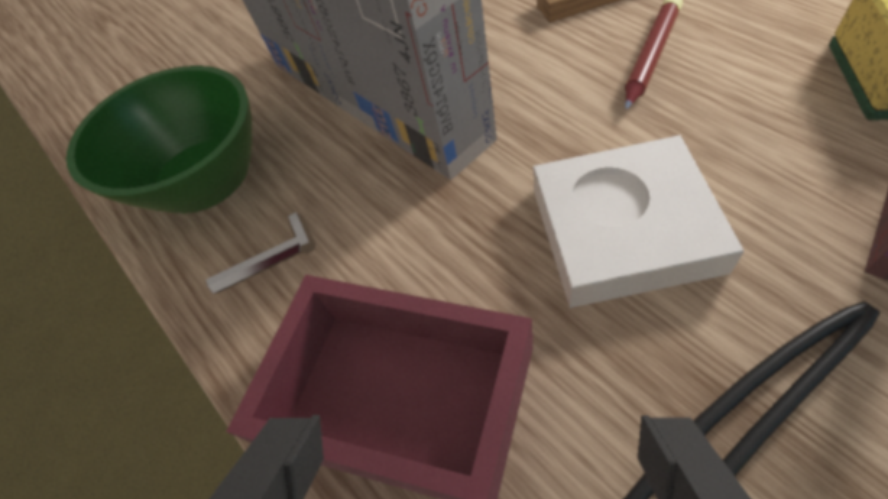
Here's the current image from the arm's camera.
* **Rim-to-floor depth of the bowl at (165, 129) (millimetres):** 34
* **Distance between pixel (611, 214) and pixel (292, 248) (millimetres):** 148
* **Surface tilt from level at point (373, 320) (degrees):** 89
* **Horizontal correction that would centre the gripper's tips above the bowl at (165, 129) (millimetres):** 225
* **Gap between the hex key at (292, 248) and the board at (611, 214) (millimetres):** 109
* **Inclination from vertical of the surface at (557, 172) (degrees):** 90
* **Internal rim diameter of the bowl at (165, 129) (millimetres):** 82
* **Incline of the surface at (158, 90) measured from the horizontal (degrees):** 71
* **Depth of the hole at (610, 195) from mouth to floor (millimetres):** 4
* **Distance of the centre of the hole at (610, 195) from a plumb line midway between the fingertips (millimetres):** 121
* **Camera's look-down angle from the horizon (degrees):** 54
